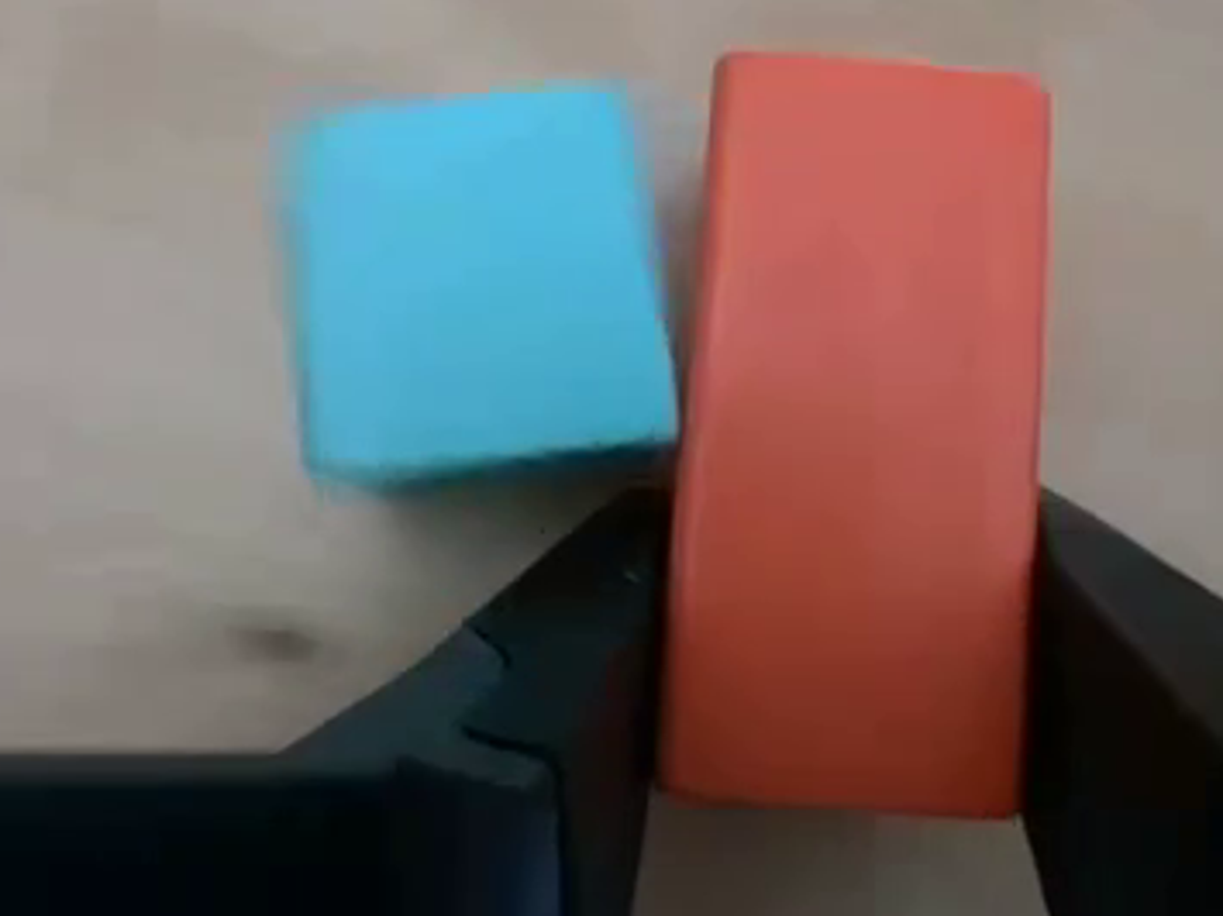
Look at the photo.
If the orange block at pixel (859, 445) were in the middle of the frame, which direction, right or left, would the camera turn to put the light blue cube at pixel (470, 222) there instead?
Answer:
left
Sweeping a ruler's edge bottom-to-top across the picture, which object does it meet first, the light blue cube at pixel (470, 222) or the orange block at pixel (859, 445)?
Answer:
the orange block
Would pulling the orange block at pixel (859, 445) to the left bring it closer to the centre of the photo?
Answer:
yes
